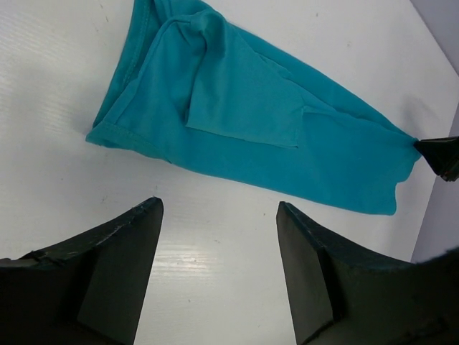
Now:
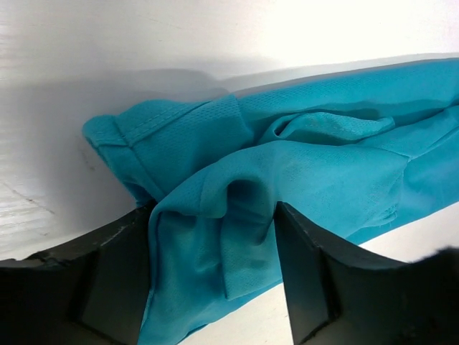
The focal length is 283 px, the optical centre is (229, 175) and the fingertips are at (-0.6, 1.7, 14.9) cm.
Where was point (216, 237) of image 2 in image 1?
[193, 76]
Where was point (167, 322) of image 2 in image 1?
[142, 110]
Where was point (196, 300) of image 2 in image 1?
[167, 117]
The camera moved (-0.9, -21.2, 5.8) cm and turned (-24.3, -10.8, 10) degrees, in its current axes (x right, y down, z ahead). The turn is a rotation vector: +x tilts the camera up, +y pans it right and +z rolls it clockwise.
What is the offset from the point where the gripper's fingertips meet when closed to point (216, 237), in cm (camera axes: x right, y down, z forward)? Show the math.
Same point in image 1: (193, 76)
Lens distortion: small
Without the rotation = (193, 76) rotated by (24.3, 10.8, -10) degrees = (211, -85)
Shift in y = -85 - 237 = -322 px
Pixels from centre = -85 - 175 = -260 px
Depth = (focal length · move down - pixels from centre · move ahead) / shift = (283 · (-21.2) - (-260) · 5.8) / (-322) = (-5999.6 - (-1508)) / (-322) = -4491.6 / (-322) = 13.9 cm
Right of the camera = (x - centre x) · depth / focal length = (216 - 229) · 13.9 / 283 = -0.6 cm
Down from the camera = (y - centre y) · depth / focal length = (237 - 175) · 13.9 / 283 = 3.0 cm
Offset = (right, down, depth) - fingertips = (-0.6, 3.0, 13.9) - (-0.6, 1.7, 14.9) = (0.0, 1.3, -1.0) cm
Between the fingers? yes
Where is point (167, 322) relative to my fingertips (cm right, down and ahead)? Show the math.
Same point in image 1: (142, 110)
Lens distortion: small
Without the rotation = (142, 110) rotated by (24.3, 10.8, -10) degrees = (164, -16)
Shift in y = -16 - 322 = -338 px
Pixels from centre = -16 - 175 = -191 px
Depth = (focal length · move down - pixels from centre · move ahead) / shift = (283 · (-21.2) - (-191) · 5.8) / (-338) = (-5999.6 - (-1107.8)) / (-338) = -4891.8 / (-338) = 14.5 cm
Right of the camera = (x - centre x) · depth / focal length = (167 - 229) · 14.5 / 283 = -3.2 cm
Down from the camera = (y - centre y) · depth / focal length = (322 - 175) · 14.5 / 283 = 7.5 cm
Offset = (right, down, depth) - fingertips = (-3.2, 7.5, 14.5) - (-0.6, 1.7, 14.9) = (-2.6, 5.8, -0.4) cm
Between the fingers? no
